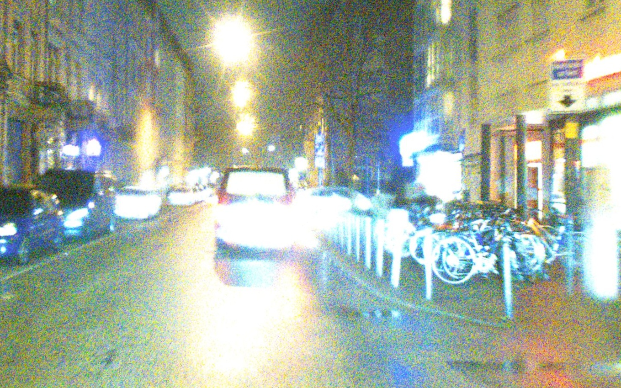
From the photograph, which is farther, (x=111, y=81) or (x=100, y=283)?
(x=111, y=81)

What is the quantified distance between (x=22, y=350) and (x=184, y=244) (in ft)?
39.7

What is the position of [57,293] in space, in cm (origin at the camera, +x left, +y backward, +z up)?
(364, -1048, -136)

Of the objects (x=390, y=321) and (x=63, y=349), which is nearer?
(x=63, y=349)

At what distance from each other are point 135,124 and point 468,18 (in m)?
30.0

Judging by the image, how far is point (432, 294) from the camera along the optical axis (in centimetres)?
1040

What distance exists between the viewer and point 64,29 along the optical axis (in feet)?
114

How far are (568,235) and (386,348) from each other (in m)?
6.68

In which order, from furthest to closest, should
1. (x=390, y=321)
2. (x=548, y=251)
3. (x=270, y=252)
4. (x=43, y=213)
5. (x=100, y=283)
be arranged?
(x=270, y=252)
(x=43, y=213)
(x=548, y=251)
(x=100, y=283)
(x=390, y=321)

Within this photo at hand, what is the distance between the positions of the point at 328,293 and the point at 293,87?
21218 millimetres

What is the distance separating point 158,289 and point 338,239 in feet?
33.7

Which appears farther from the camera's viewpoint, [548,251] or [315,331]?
[548,251]

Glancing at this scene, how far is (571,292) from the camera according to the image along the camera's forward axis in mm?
10449

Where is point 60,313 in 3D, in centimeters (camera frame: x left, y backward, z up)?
(308, -898, -140)

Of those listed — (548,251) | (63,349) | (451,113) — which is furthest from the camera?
(451,113)

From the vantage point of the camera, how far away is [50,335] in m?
7.66

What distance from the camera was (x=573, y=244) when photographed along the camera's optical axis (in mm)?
12949

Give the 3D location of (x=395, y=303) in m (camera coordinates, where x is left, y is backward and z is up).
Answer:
(-1.14, -10.06, -1.40)

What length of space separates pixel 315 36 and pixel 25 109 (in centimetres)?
1233

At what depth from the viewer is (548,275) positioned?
40.6 ft

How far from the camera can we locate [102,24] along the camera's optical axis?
145 feet

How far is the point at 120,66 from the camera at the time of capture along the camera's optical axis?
49.9 m

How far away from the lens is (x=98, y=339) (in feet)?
24.5
